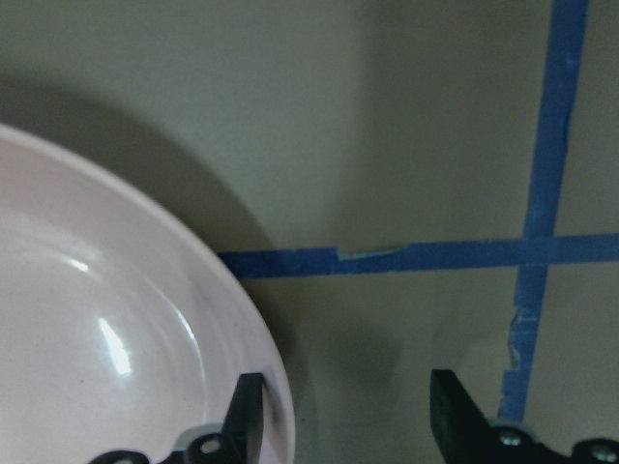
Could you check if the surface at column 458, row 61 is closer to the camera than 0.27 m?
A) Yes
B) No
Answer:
A
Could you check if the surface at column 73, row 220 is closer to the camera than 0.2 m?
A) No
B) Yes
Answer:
B
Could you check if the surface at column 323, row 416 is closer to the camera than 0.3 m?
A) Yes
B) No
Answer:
A
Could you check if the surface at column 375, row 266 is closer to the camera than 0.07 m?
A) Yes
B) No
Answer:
B
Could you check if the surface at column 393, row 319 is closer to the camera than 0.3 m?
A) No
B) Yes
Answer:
B
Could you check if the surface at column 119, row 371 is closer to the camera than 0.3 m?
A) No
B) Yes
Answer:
B
